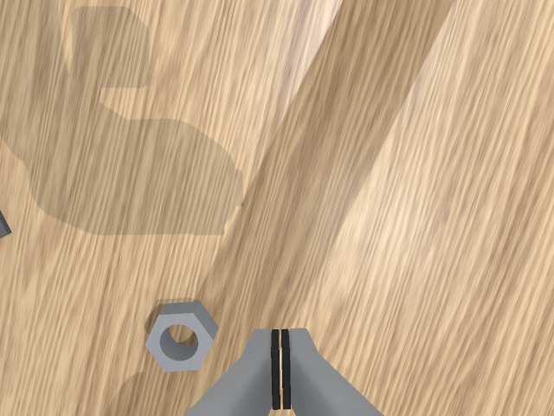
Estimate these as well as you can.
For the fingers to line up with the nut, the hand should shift 7 cm left.
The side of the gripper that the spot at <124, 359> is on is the left.
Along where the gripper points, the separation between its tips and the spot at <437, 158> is 13 cm.
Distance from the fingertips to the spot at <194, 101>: 18 cm.
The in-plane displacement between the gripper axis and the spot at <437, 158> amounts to 10 cm right and 7 cm up.
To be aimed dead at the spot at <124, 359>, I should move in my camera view down.
